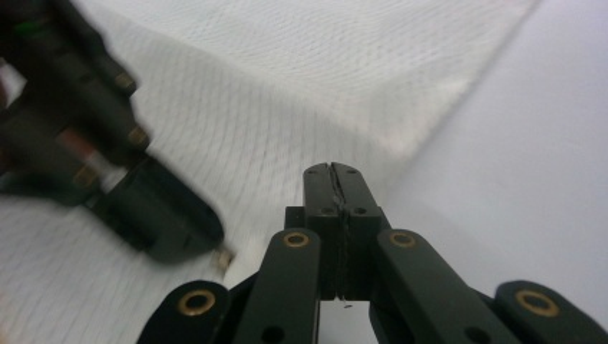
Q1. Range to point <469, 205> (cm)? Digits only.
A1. 14.0

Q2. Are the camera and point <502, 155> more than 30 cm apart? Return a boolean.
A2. False

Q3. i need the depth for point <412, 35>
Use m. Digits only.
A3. 0.199

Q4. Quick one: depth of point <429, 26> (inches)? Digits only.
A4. 7.9

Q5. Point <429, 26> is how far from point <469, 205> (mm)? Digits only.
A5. 126

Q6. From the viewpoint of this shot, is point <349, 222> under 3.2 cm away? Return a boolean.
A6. False

